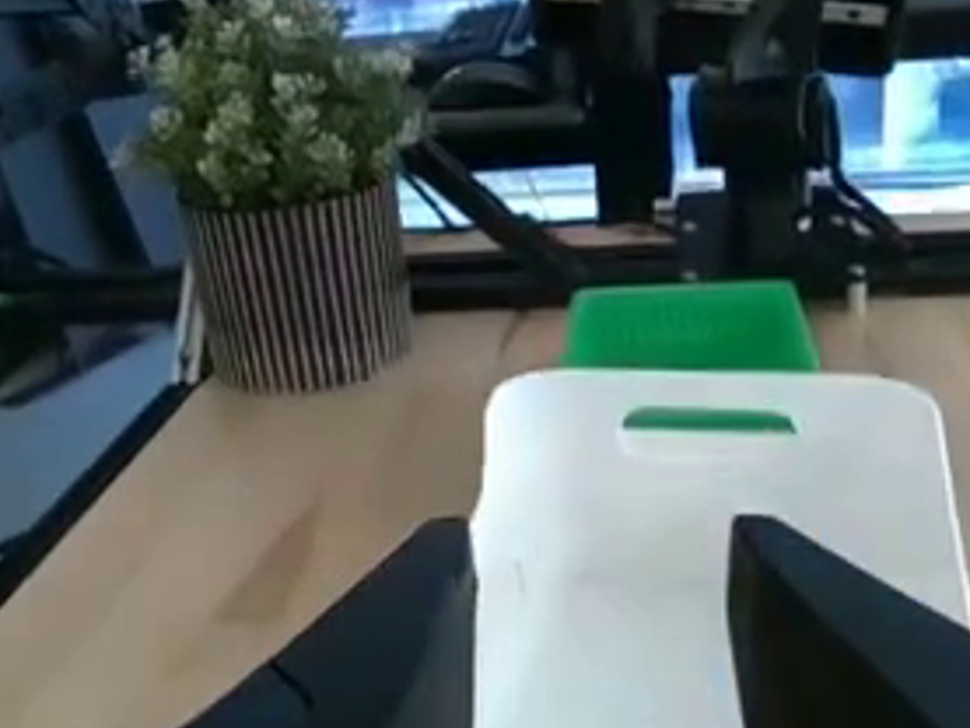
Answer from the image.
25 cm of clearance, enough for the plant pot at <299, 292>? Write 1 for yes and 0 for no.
1
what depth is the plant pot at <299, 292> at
26.3 in
